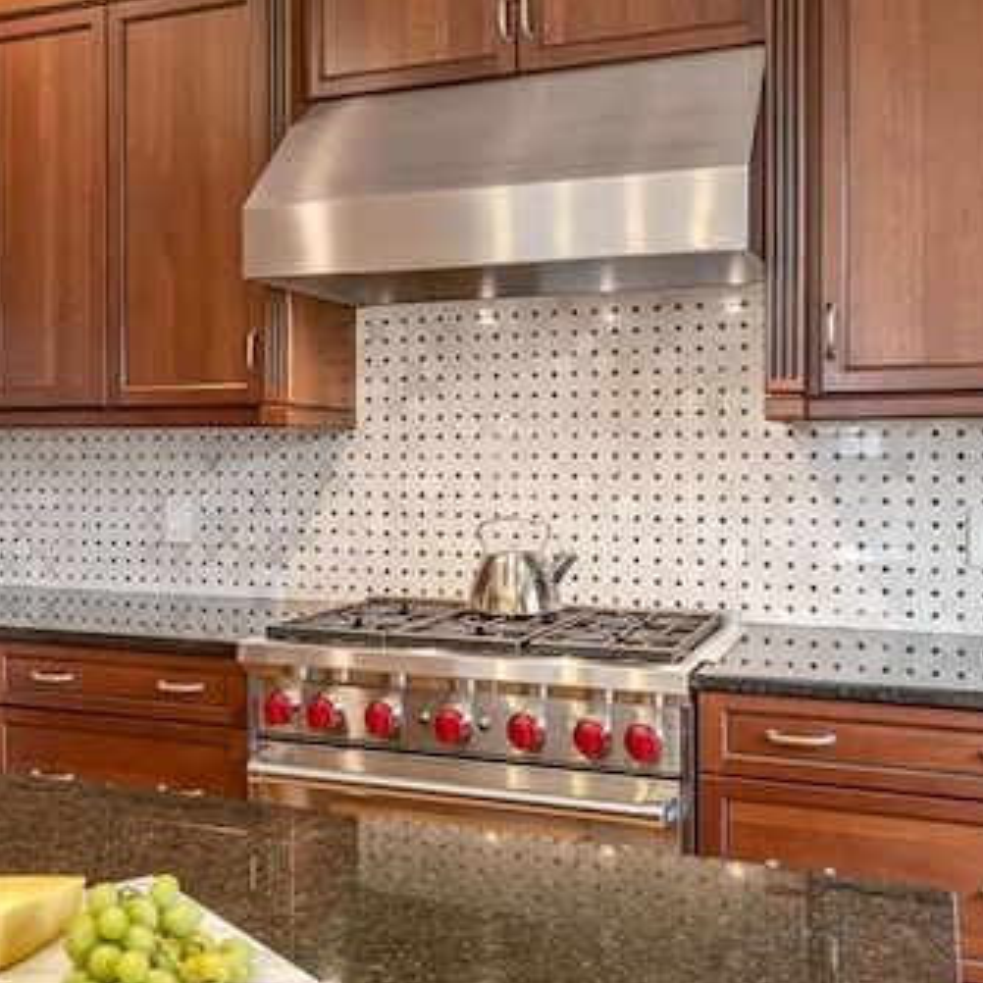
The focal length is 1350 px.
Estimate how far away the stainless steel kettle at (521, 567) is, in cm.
294.5
